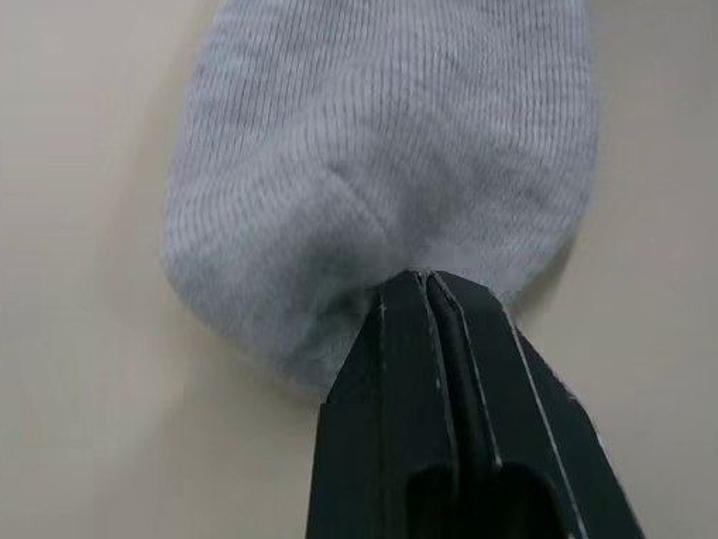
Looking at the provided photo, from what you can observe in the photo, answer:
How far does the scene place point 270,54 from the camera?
0.098 meters

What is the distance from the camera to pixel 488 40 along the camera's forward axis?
0.329 ft

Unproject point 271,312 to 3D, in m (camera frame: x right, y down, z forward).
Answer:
(-0.013, 0.007, 0.086)

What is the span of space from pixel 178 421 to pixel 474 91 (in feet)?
0.251

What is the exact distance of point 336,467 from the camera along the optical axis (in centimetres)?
5.9

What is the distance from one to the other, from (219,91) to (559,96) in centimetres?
6.2

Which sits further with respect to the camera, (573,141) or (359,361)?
(573,141)

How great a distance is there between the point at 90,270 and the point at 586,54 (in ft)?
0.329

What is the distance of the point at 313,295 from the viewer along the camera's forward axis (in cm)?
8.5

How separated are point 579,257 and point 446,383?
0.050 m

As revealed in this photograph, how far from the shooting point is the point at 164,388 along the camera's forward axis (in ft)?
0.313

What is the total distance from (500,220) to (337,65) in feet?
0.129

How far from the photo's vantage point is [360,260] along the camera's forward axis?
0.277 feet

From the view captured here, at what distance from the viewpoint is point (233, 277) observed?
0.277 ft

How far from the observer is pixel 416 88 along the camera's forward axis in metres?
0.090

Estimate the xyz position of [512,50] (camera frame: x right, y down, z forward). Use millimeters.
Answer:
(29, -41, 101)

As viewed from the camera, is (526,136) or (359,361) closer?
(359,361)

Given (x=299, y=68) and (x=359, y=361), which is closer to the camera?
(x=359, y=361)

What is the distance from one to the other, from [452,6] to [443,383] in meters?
0.073

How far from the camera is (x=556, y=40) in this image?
0.103m

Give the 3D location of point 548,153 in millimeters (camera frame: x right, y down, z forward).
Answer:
(34, -21, 99)
